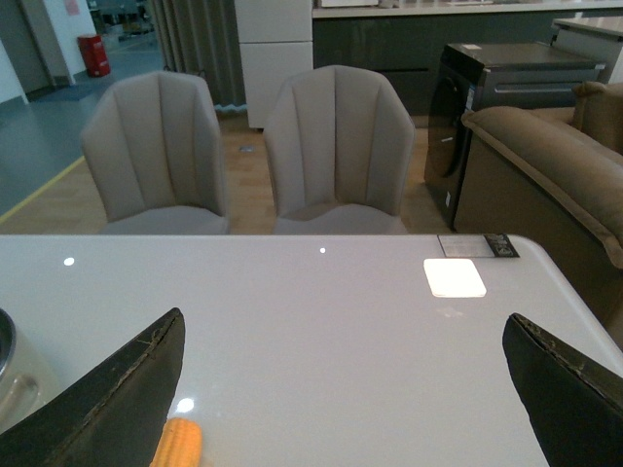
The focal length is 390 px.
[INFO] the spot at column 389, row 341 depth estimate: 560 millimeters
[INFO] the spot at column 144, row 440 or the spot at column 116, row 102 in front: the spot at column 144, row 440
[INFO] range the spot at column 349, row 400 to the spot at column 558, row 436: 428 millimeters
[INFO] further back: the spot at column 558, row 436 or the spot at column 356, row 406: the spot at column 356, row 406
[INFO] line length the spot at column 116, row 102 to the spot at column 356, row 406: 1076 millimeters
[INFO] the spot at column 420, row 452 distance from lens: 422 millimeters
